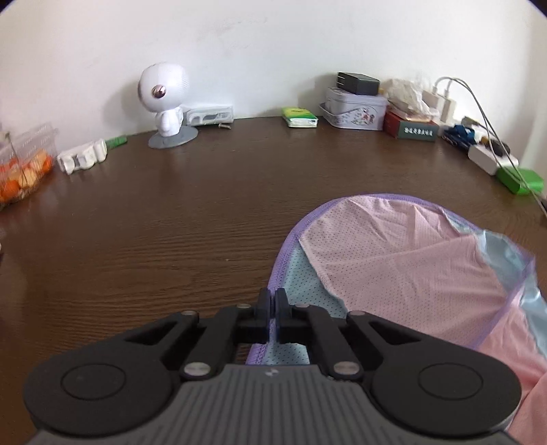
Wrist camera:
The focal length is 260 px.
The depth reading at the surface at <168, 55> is 335 mm.
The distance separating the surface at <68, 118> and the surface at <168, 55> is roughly 243 mm.
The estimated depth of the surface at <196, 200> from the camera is 252 mm.
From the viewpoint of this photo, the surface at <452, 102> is 393 mm away.
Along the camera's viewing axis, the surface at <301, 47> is 364 mm out.
